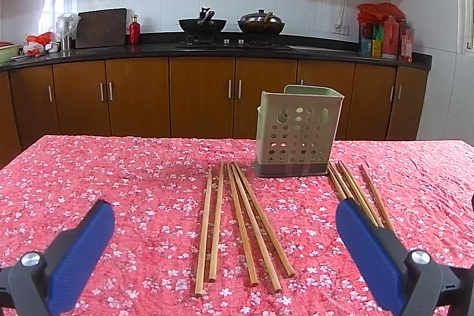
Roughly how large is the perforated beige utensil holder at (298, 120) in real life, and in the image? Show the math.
Physical size ≈ 15.5 cm
Edge pixels: (296, 176), (301, 85)
Size in pixels = sqrt((301 - 296)^2 + (176 - 85)^2) = 91 px
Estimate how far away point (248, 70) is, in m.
1.512
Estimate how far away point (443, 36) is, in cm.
141.8
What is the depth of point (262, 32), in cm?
165.0
